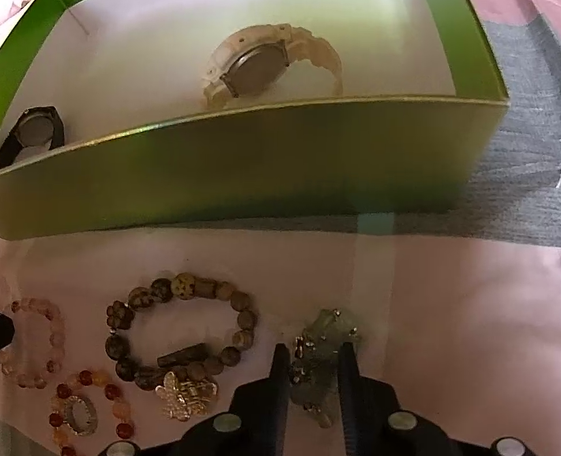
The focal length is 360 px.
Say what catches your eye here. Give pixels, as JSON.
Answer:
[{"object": "brown bracelet", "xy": [183, 326]}]

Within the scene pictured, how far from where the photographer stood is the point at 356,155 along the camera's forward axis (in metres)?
0.104

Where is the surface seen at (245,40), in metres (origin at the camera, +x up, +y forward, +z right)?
(0.083, 0.141, -0.017)

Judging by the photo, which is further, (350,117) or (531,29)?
(531,29)

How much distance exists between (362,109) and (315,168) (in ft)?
0.108

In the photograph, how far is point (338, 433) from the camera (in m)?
0.118

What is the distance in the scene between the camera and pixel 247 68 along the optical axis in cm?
15.4

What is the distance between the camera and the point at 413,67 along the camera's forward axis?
0.548 feet

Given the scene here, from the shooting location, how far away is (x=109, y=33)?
24.8 cm

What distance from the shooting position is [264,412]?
3.16 inches

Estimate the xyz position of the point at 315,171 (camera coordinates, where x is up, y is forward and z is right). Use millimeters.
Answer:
(19, 115, 11)

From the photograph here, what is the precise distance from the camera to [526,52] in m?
0.158

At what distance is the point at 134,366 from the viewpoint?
0.467ft

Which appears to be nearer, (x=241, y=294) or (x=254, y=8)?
(x=241, y=294)

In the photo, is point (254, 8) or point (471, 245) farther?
point (254, 8)

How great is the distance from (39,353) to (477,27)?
0.246 m
